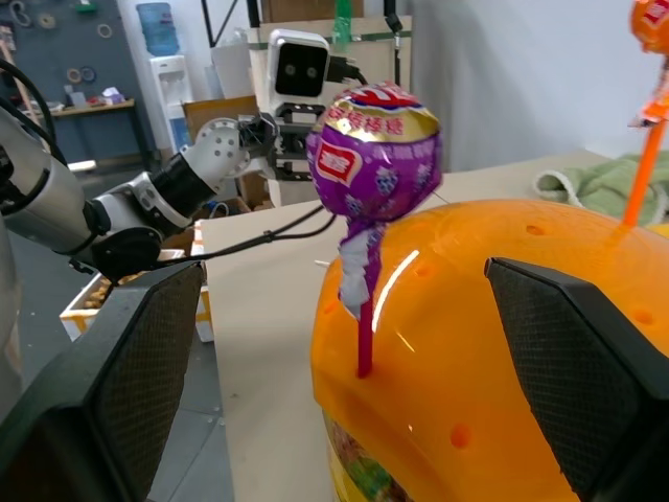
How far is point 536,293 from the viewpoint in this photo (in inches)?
3.24

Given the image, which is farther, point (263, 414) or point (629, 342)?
point (263, 414)

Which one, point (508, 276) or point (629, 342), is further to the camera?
point (508, 276)

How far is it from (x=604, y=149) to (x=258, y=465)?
860mm

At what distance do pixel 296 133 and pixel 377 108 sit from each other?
0.751 ft

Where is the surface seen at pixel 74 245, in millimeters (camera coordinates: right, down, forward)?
(-217, -5, 352)

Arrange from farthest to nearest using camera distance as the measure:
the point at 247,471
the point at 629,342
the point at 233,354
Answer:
the point at 233,354 > the point at 247,471 > the point at 629,342

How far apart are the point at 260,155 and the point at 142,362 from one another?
0.311m

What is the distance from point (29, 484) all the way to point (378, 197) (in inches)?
3.50

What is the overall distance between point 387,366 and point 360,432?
0.024m

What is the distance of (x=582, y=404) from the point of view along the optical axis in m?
0.068

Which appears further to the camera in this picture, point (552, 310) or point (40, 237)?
point (40, 237)

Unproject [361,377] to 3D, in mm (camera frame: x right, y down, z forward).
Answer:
(12, 43, 142)

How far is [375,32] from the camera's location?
3.089 feet

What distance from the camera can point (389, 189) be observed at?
108mm

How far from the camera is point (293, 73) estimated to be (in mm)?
313

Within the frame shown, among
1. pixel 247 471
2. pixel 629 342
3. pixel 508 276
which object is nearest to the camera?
pixel 629 342

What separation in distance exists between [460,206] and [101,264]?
12.68 inches

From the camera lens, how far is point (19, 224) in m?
0.311

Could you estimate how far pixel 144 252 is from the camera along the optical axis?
0.381 metres

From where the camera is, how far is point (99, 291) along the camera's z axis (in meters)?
1.483

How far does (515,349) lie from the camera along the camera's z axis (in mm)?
92

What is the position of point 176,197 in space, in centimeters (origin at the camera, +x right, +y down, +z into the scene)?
(-14.1, -5.1, 38.4)
